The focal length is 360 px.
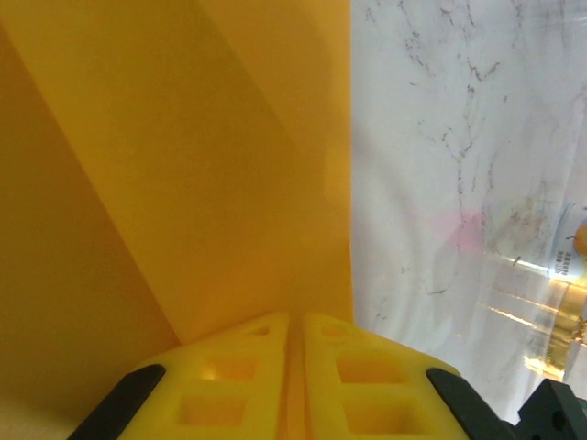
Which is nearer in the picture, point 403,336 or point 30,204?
point 30,204

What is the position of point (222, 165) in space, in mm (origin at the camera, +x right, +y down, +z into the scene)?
(-14, -11, 72)

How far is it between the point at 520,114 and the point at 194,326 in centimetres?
19.1

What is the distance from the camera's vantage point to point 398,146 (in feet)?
0.370

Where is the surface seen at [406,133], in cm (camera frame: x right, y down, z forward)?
(3.6, -2.7, 11.4)

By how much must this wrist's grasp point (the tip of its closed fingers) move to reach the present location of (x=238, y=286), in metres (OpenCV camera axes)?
(-0.013, -0.014, -0.015)

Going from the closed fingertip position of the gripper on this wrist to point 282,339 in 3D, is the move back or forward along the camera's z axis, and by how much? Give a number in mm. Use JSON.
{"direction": "back", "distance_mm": 20}

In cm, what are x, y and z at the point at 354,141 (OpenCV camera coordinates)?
(1.7, -2.1, 9.7)

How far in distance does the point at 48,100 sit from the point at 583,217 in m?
0.389

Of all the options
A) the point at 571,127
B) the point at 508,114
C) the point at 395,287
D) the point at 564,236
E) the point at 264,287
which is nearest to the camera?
the point at 264,287

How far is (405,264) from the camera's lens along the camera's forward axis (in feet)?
0.439

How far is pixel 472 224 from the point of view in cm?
17.2

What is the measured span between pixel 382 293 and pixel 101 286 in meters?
0.094

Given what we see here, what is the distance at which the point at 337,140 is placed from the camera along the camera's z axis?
92 millimetres

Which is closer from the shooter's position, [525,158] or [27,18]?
[27,18]

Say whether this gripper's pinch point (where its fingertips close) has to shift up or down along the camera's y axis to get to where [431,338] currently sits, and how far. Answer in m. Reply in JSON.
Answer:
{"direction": "down", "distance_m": 0.027}

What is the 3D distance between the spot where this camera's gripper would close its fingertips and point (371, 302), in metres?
0.038

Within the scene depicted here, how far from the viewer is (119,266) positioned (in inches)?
2.47

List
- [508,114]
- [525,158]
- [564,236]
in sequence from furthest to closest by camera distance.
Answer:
[564,236], [525,158], [508,114]

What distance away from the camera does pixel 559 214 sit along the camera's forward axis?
0.307 metres

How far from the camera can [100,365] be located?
0.064m

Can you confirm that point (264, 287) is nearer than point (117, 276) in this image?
No

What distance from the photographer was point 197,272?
7.3 cm

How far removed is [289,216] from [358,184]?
0.089ft

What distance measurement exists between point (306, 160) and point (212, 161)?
0.025 metres

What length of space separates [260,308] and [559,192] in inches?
12.10

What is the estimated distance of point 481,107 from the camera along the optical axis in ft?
0.488
